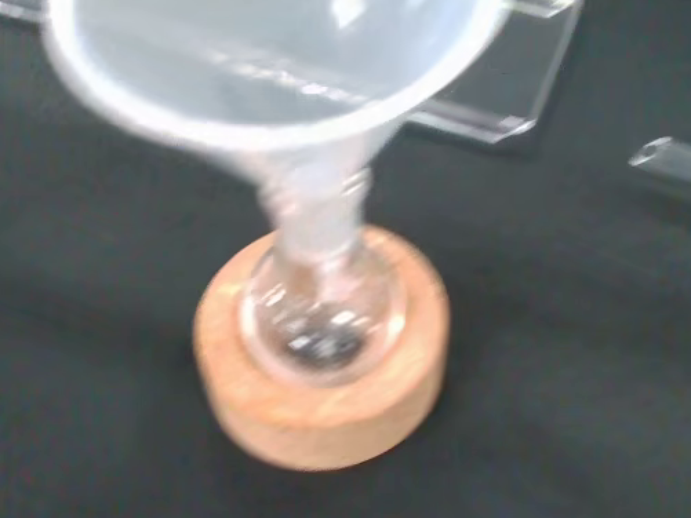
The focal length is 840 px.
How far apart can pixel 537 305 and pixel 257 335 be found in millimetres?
106

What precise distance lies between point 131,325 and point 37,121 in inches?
4.55

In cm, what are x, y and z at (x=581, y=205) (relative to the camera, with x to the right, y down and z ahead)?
(9.3, -2.1, 33.0)

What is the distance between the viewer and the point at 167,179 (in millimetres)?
342

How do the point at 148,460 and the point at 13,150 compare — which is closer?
the point at 148,460

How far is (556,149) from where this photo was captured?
1.146ft

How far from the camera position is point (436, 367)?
0.860 ft

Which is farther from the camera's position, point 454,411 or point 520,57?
point 520,57

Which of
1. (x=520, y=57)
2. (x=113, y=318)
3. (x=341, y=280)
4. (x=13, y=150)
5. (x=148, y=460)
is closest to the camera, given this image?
(x=341, y=280)

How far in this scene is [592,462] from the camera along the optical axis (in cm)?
26.4

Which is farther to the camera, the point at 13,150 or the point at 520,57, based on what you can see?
the point at 520,57

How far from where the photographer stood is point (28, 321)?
0.30m

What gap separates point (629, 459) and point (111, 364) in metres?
0.17

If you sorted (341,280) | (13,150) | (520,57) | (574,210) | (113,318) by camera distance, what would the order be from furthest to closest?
(520,57), (13,150), (574,210), (113,318), (341,280)

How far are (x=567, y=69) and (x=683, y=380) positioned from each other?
162 millimetres

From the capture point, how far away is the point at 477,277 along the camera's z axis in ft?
1.02

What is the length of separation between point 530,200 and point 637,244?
45mm

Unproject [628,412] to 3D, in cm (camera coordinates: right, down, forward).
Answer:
(9.4, 5.1, 27.5)

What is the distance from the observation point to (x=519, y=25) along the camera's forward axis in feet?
1.30

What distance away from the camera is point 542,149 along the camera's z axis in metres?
0.35

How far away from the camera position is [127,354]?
0.29 metres

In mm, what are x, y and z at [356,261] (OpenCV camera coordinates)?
(3, 1, 240)

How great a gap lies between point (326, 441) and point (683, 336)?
13.4 centimetres
